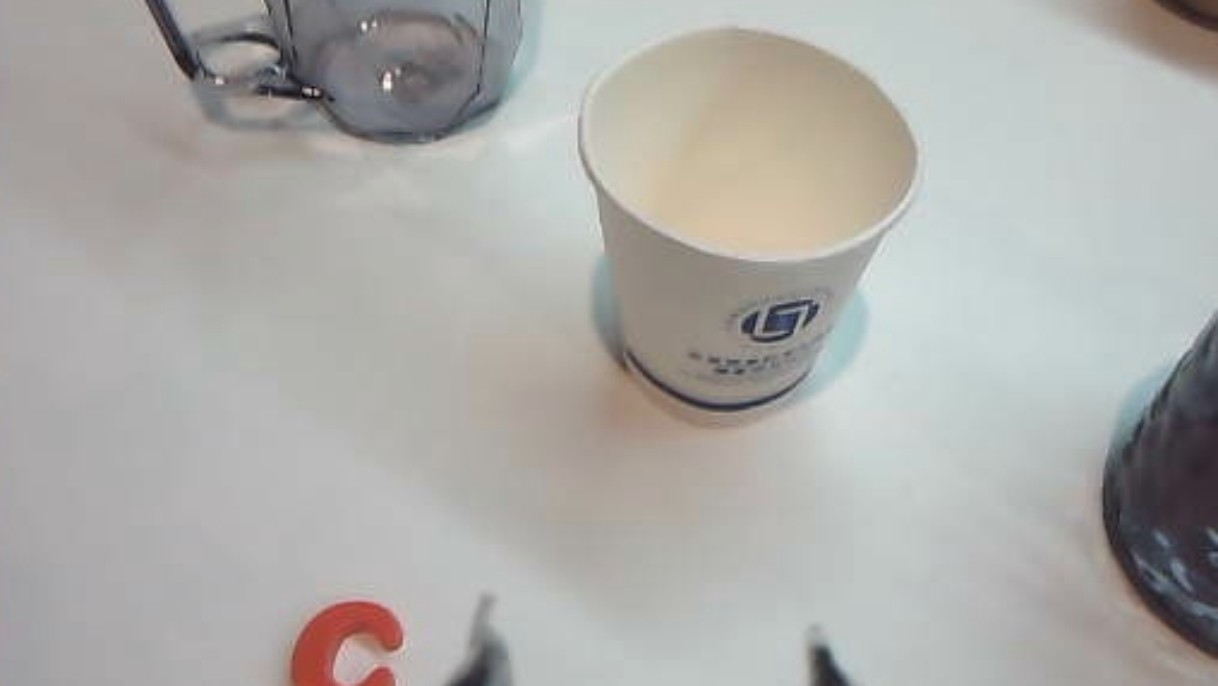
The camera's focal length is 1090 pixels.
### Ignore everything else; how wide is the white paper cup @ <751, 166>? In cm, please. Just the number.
6.9

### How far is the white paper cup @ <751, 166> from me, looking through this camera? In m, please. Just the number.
0.285

